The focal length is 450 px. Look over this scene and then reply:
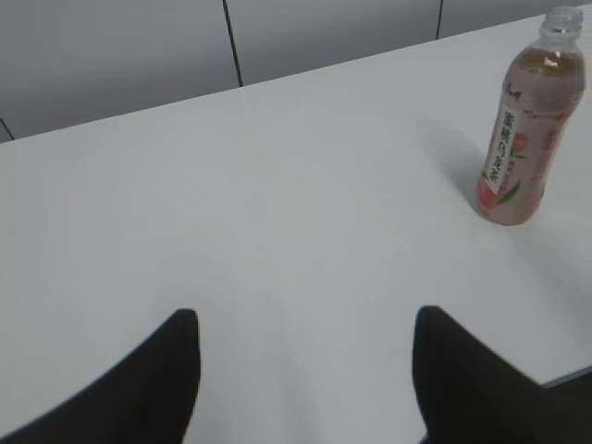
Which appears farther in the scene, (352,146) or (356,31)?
(356,31)

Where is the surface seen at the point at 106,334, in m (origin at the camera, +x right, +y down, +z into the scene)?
(-0.168, 0.113, 0.407)

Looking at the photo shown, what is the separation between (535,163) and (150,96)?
57.0cm

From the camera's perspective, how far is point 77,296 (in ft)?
1.446

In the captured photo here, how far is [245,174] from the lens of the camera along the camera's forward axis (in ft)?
1.764

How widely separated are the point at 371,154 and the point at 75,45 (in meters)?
0.454

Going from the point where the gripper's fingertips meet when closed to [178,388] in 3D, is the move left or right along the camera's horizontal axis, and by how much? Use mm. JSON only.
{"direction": "left", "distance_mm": 29}

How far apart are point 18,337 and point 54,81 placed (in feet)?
1.368

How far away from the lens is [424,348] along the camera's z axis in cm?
11.0

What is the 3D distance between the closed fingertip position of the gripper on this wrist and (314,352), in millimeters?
263

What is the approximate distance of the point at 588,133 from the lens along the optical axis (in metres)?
0.511

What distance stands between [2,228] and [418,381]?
549 millimetres

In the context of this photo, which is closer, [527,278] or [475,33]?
[527,278]

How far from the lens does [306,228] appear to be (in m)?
0.465

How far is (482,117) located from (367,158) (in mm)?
155

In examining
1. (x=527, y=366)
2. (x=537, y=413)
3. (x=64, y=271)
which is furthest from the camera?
(x=64, y=271)

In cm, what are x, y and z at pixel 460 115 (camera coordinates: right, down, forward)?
(20.2, -11.3, 56.5)

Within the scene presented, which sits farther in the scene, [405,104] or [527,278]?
[405,104]

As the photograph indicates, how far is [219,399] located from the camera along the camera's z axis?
1.157 feet

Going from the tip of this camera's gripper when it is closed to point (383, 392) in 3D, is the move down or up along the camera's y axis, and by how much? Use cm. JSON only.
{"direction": "down", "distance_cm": 10.3}

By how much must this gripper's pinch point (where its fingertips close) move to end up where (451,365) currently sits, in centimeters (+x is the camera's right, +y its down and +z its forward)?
(2.9, -0.3, -2.5)

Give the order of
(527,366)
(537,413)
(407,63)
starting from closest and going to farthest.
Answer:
(537,413) < (527,366) < (407,63)

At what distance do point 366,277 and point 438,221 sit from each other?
0.098 meters

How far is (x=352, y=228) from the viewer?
0.456m

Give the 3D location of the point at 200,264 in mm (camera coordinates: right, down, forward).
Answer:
(-95, 56, 449)

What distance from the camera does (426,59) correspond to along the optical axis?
66.5cm

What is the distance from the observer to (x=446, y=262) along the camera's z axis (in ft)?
1.361
